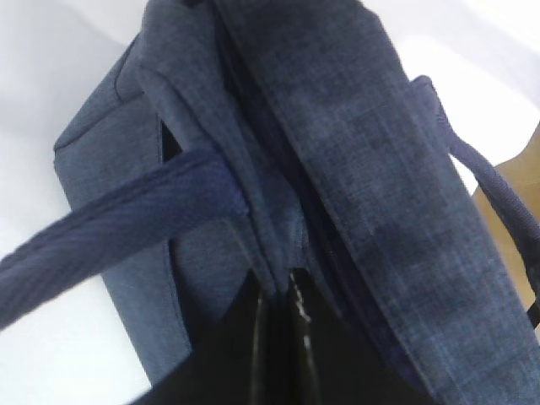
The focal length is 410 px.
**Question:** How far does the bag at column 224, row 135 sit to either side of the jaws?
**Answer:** 14 millimetres left, approximately.

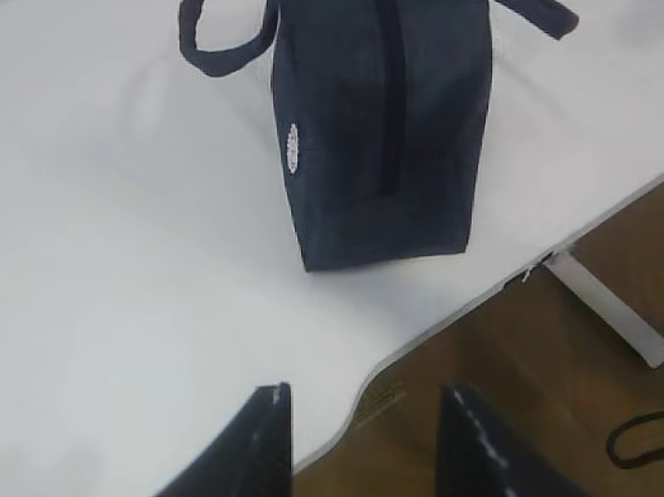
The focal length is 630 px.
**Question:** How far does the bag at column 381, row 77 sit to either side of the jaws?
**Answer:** 11 millimetres right, approximately.

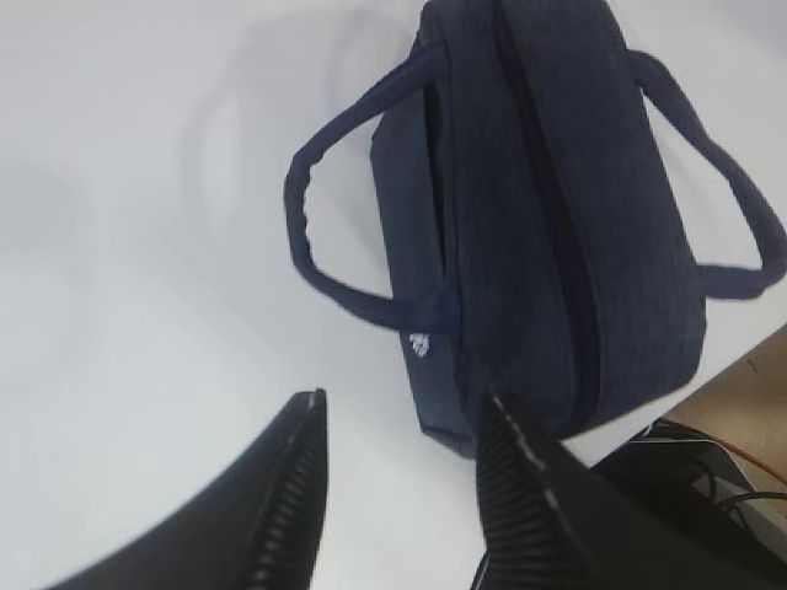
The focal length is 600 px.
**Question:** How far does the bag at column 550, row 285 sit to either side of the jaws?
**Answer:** 56 millimetres right, approximately.

